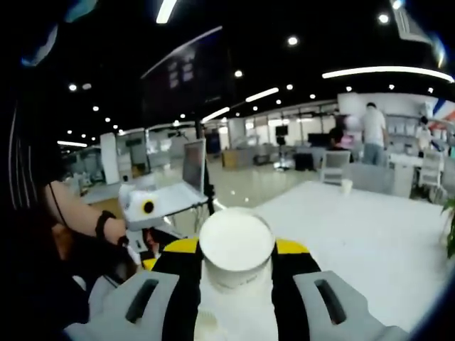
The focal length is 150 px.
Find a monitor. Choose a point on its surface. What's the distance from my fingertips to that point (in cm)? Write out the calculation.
Where the fingertips would meet: pixel (247, 234), depth ≈ 12.8 cm
Monitor: pixel (195, 149), depth ≈ 66.9 cm
Ahead = object depth − fingertip depth = 66.9 − 12.8 = 54.1 cm
Right of the fingertips ≈ -19.4 cm
Down from the fingertips ≈ -16.3 cm
Straight-line distance = √(ahead² + right² + down²) = √(54.1² + (-19.4)² + (-16.3)²) = 59.7 cm
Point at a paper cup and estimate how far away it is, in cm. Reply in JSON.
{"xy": [236, 238], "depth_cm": 9.5}
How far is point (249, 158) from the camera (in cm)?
512.8
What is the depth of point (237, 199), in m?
3.051
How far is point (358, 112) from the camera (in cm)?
311.8
